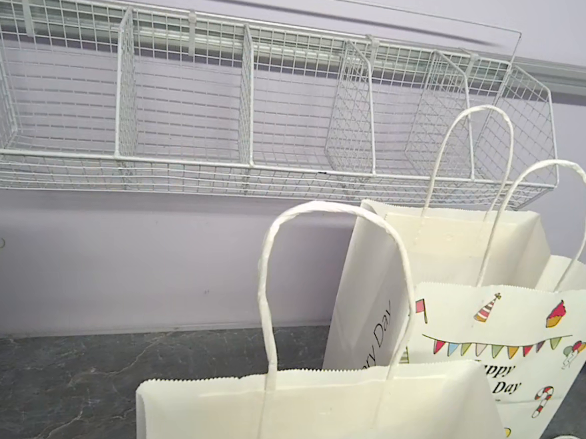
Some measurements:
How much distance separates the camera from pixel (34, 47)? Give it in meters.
0.476
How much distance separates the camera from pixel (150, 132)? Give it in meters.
0.533
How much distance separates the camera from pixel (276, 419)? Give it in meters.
0.264
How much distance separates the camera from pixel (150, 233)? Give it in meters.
0.600
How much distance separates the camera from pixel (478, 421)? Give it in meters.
0.270
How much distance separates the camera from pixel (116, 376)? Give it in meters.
0.568
